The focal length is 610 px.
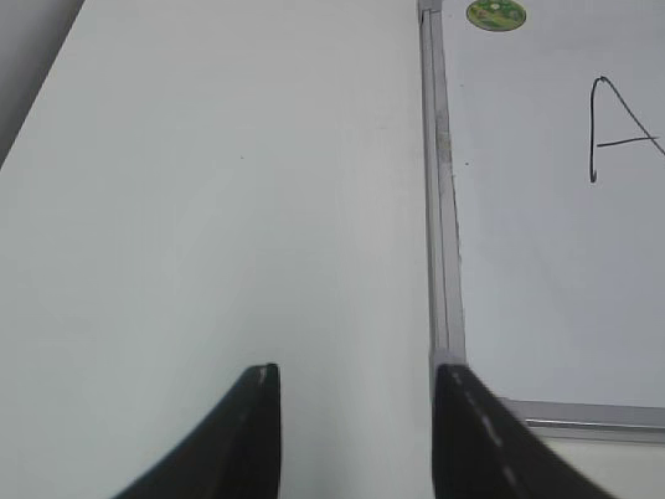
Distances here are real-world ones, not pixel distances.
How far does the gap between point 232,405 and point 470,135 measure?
17.72 inches

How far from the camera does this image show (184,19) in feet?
2.10

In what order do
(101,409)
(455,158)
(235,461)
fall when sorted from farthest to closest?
(455,158) > (101,409) > (235,461)

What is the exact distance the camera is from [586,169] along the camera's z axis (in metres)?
0.48

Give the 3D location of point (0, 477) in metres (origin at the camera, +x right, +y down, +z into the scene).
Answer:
(-0.189, 0.130, 0.352)

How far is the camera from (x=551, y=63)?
0.57 metres

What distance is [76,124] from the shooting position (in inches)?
21.28

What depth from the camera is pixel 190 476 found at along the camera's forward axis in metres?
0.08

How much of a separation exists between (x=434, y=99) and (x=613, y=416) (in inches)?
11.93

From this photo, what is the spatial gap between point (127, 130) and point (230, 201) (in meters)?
0.13

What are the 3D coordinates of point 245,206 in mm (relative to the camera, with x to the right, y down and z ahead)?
(-68, -33, 477)

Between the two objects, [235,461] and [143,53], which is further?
[143,53]

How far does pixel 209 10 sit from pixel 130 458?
1.556 ft

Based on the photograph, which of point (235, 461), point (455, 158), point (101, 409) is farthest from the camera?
point (455, 158)

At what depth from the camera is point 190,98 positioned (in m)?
0.56

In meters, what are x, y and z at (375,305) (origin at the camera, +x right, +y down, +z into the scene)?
(0.029, 0.039, 0.418)

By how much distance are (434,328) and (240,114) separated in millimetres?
268

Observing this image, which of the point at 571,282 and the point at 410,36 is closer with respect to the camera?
the point at 571,282

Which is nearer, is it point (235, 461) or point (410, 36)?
point (235, 461)

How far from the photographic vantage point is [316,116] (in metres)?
0.54

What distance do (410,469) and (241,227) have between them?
0.703 ft

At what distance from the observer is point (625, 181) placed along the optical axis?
1.559 feet

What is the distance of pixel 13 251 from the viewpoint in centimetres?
45.4
